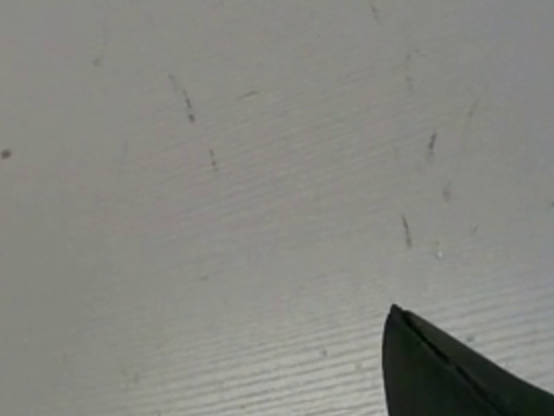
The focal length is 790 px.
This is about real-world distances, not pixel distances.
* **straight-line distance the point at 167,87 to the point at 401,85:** 12.5 centimetres
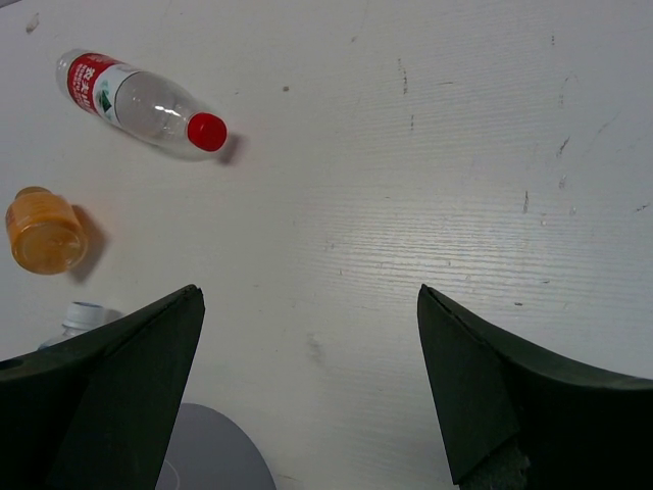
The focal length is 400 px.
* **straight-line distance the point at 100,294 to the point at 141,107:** 19.8 centimetres
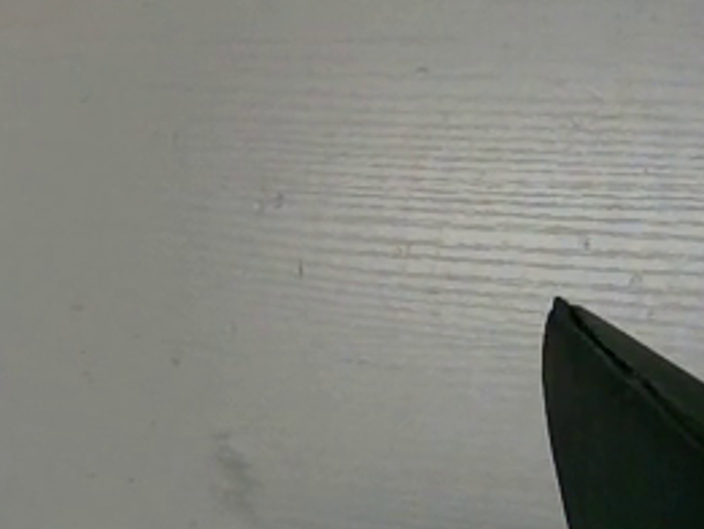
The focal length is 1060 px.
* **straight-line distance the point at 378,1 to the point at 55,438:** 16.9 centimetres
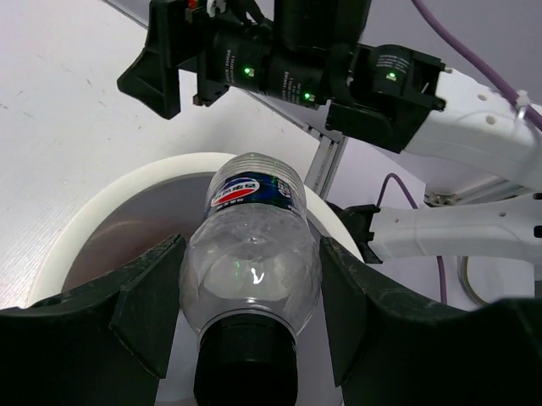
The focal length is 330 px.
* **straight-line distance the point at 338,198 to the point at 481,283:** 41.0 centimetres
